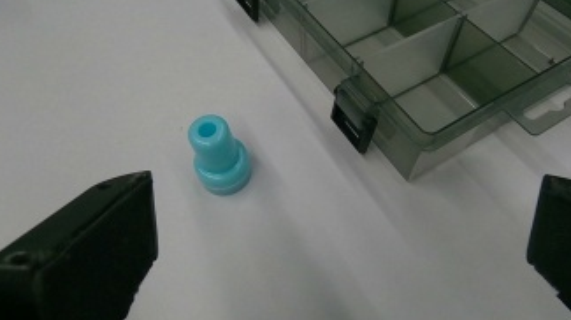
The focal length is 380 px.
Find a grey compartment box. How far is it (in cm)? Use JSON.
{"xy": [445, 34], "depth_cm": 19.1}
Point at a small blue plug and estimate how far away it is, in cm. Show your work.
Location: (222, 159)
Edges: (199, 117), (235, 190)
Apparent size = √((235 − 199)² + (190 − 117)²) = 81 px
Physical size ≈ 3.8 cm
Depth = focal length × physical size ÷ apparent size = 380 × 3.8 ÷ 81 = 17.8 cm
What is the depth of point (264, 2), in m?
0.237
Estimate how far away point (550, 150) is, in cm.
19.2
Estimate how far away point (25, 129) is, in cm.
21.4
